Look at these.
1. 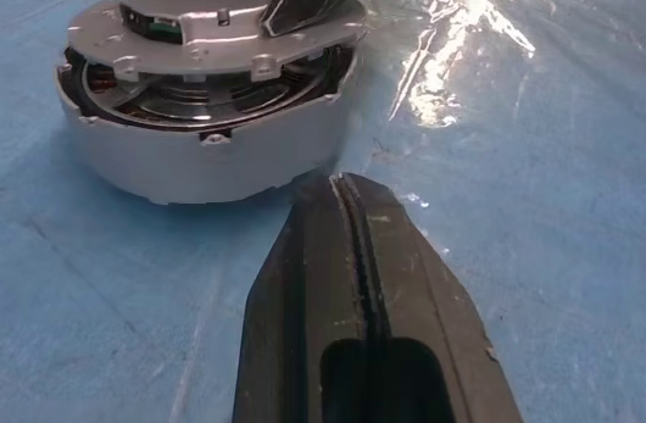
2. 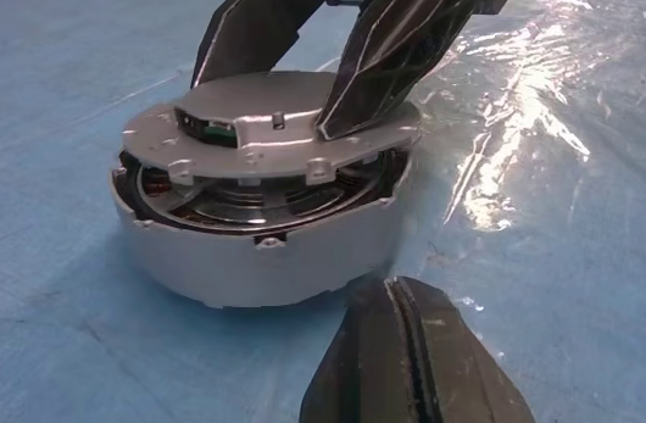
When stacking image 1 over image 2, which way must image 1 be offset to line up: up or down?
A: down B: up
A
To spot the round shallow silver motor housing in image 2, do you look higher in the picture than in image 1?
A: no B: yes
A
